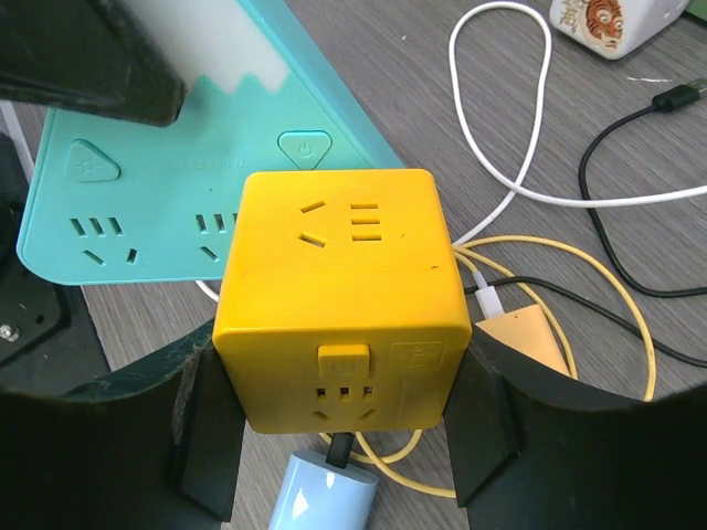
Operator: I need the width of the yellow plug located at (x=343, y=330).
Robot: 5.6 centimetres
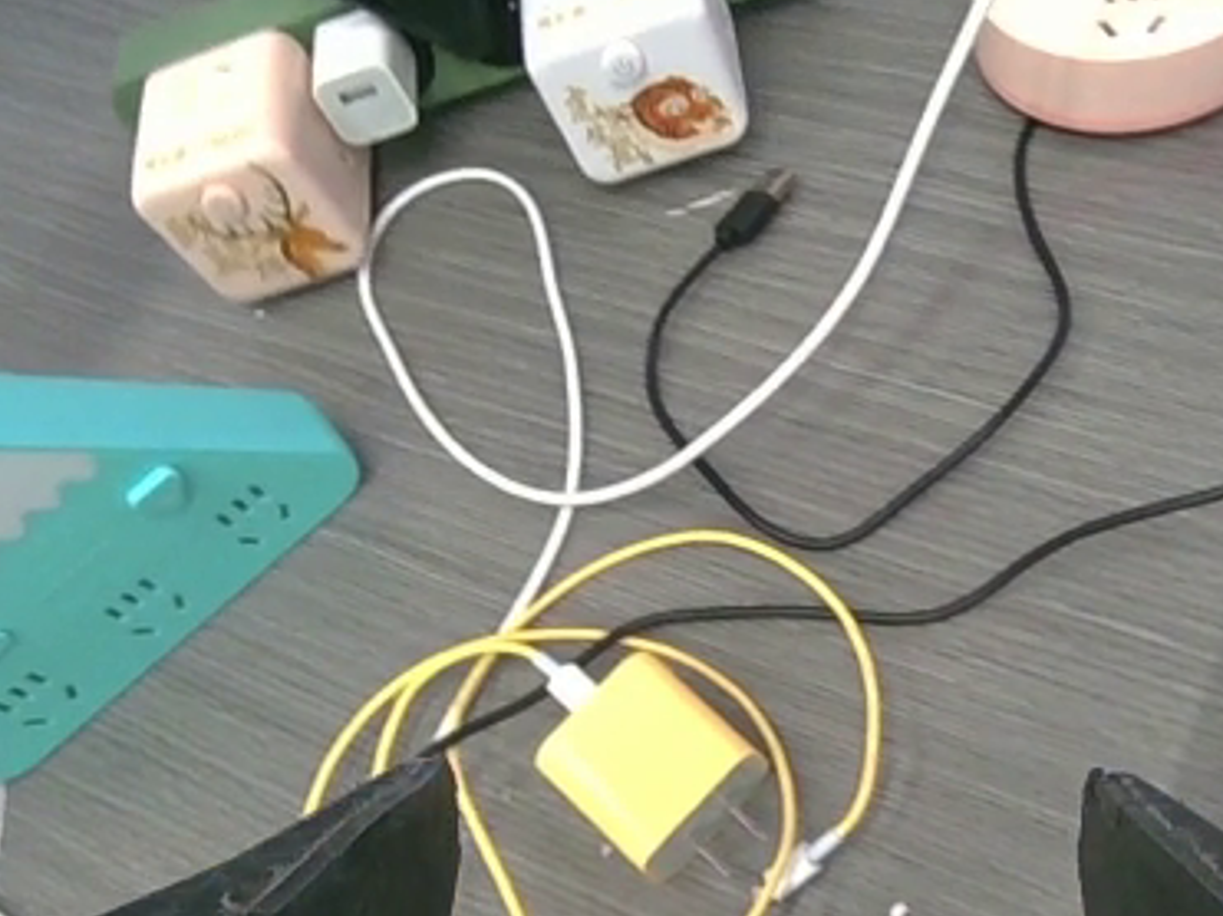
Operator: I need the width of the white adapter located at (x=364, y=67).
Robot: 3.3 centimetres
